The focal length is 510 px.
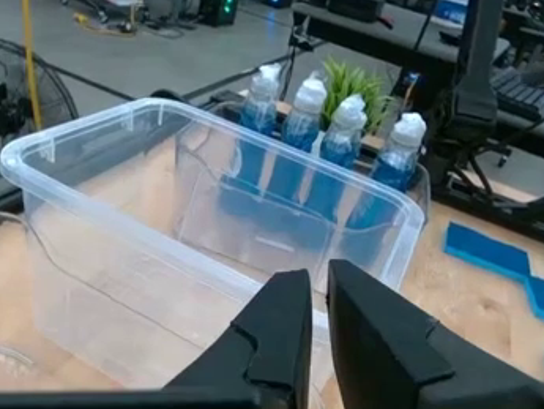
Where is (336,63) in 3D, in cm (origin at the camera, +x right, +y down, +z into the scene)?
(9.0, -19.6, 70.8)

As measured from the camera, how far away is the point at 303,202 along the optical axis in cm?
44.3

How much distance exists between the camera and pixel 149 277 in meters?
0.299

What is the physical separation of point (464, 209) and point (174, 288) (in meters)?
0.580

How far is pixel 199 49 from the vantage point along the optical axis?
13.597ft

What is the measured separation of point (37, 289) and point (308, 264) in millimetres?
235

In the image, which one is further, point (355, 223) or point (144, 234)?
point (355, 223)

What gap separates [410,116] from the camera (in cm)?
51.8

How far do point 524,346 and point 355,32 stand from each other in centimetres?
83.4

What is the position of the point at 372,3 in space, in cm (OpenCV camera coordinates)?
(23.4, -46.4, 117.0)

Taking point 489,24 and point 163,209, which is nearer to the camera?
point 163,209

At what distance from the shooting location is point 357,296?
0.285ft

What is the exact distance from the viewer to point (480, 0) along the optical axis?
0.698 meters

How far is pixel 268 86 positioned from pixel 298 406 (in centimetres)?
49.5

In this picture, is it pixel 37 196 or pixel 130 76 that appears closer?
pixel 37 196

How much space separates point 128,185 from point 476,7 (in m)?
0.553

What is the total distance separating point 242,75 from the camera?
3.825 meters

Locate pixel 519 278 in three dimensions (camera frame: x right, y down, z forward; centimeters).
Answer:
(30.1, 9.0, 62.4)

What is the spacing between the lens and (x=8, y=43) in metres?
1.814

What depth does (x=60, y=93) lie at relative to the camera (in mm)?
1713

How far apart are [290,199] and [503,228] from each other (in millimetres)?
440

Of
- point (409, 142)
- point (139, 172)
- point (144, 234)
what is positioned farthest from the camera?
point (409, 142)

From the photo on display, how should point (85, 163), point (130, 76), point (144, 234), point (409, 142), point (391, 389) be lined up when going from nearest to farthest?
point (391, 389)
point (144, 234)
point (85, 163)
point (409, 142)
point (130, 76)
